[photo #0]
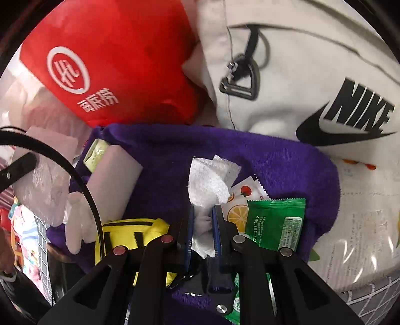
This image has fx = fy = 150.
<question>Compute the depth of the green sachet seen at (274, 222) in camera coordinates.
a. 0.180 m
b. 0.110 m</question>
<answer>b</answer>
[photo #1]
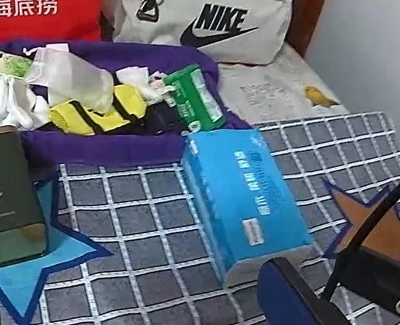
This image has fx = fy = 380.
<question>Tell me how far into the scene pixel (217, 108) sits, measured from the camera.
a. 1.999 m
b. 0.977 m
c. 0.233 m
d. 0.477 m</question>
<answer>d</answer>
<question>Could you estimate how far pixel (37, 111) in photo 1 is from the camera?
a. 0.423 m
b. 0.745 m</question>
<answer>a</answer>
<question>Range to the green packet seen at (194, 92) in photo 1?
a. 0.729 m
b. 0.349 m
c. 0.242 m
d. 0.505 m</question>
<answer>d</answer>
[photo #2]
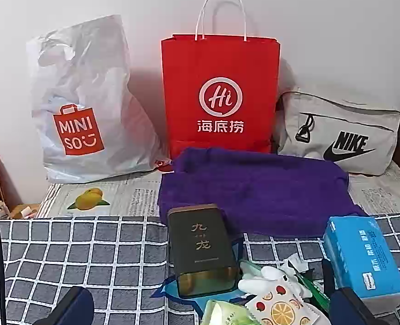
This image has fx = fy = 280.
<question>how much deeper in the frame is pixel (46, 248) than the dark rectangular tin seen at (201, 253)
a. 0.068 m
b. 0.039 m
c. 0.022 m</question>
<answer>a</answer>
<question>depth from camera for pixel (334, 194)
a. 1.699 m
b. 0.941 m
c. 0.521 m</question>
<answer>c</answer>
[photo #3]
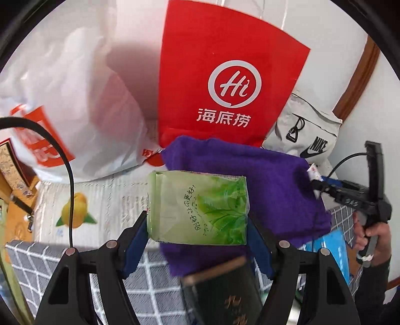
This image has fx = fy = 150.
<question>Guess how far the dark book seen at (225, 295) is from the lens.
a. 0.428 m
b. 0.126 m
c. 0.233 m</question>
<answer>b</answer>
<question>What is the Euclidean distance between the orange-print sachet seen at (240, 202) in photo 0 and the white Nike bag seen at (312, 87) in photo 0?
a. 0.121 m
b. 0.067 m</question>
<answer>a</answer>
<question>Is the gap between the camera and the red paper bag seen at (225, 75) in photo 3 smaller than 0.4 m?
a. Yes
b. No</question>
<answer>a</answer>
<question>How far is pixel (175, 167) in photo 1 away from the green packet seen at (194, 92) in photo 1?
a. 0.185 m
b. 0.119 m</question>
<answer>b</answer>
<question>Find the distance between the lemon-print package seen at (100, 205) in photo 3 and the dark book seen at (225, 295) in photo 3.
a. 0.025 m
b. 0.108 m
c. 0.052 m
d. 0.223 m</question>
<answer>d</answer>
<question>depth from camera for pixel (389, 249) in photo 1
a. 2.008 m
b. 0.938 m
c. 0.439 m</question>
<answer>c</answer>
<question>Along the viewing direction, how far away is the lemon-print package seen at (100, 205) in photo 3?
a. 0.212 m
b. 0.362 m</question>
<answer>a</answer>
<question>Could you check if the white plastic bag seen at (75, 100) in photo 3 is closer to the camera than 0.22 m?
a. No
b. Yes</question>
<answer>b</answer>
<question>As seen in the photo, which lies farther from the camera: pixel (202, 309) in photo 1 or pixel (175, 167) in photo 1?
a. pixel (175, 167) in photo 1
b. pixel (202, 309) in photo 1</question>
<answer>a</answer>
